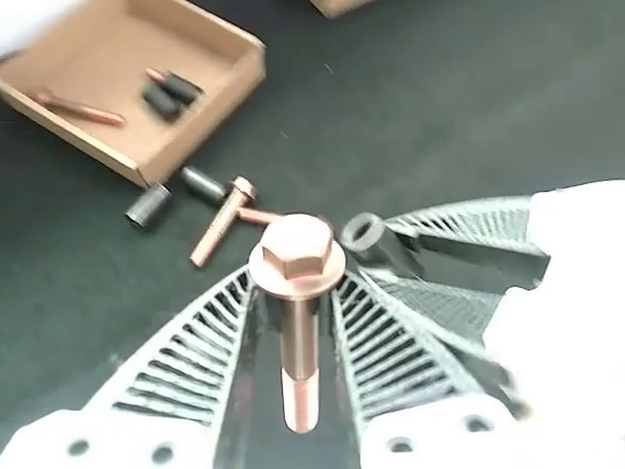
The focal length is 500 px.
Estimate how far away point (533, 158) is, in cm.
46.1
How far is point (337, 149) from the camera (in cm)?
43.7
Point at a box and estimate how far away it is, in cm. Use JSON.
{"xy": [200, 107], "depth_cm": 40.3}
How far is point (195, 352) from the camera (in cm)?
9.4
